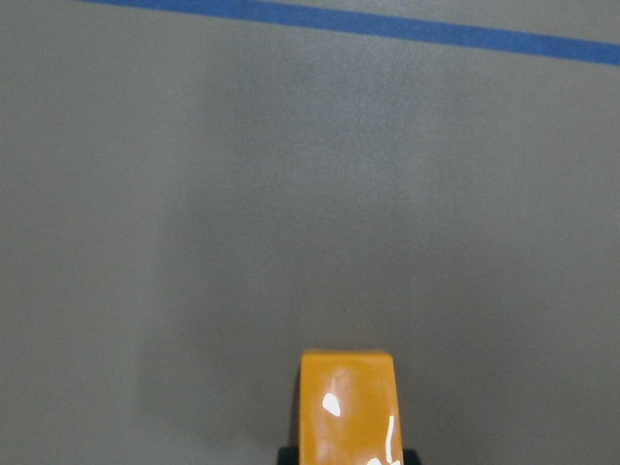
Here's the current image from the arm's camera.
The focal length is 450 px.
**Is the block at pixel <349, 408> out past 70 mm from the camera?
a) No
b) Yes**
b

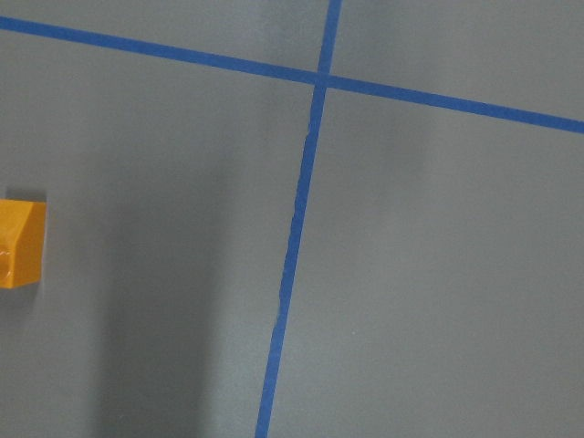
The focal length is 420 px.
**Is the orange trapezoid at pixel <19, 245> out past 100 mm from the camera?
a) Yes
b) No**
a

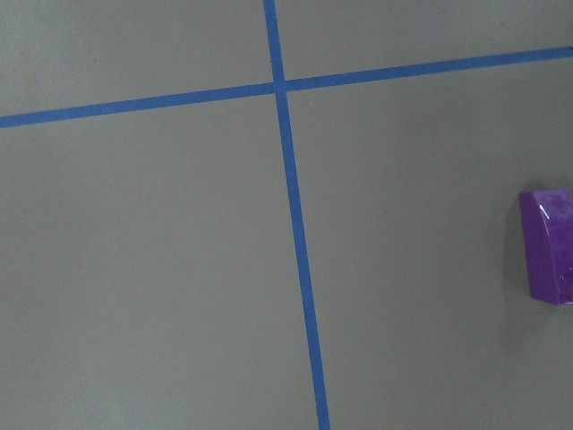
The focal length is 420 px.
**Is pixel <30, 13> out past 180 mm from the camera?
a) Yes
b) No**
a

